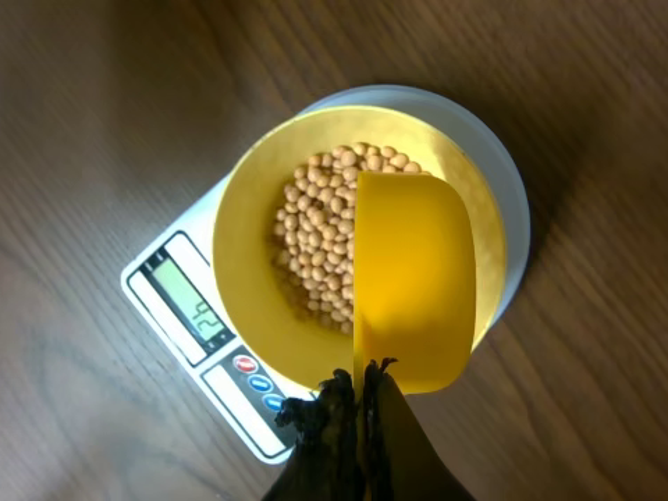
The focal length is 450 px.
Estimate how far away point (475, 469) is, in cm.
27.5
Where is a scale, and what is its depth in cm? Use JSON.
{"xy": [169, 284], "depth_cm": 26.4}
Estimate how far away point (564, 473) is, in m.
0.27
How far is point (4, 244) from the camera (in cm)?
29.5
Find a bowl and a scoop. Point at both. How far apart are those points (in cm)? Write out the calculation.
Bowl: at (301, 348), depth ≈ 20.8 cm
Scoop: at (415, 259), depth ≈ 11.8 cm
Difference across the image ≈ 5.8 cm
Depth difference = 20.8 - 11.8 = 9.0 cm
Distance = sqrt(difference across the image^2 + depth difference^2) = sqrt(5.8^2 + 9.0^2) = 10.7 cm
